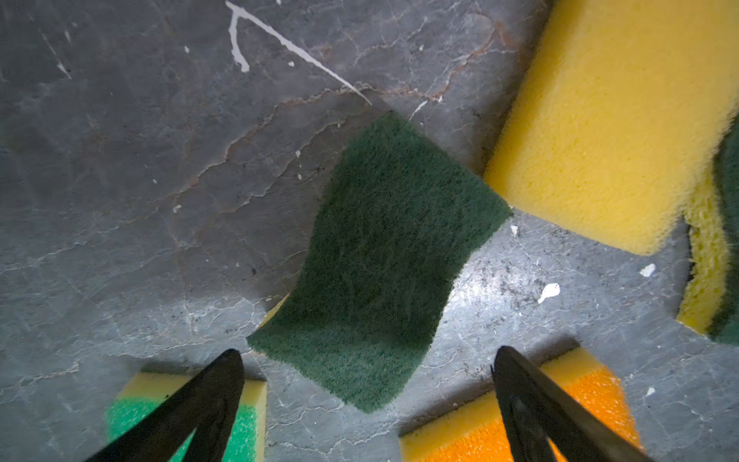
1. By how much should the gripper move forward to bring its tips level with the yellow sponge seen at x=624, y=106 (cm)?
Roughly 3.8 centimeters.
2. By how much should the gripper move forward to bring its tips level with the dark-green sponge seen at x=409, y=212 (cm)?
Roughly 3.1 centimeters.
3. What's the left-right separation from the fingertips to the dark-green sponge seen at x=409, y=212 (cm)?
1.7 centimeters right.
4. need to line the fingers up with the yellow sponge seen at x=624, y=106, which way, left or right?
Right.
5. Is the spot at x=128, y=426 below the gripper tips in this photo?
Yes.
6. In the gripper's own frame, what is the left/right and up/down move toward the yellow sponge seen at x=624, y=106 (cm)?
9.4 centimeters right and 8.0 centimeters up.
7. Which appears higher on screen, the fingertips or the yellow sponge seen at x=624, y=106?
The yellow sponge seen at x=624, y=106.
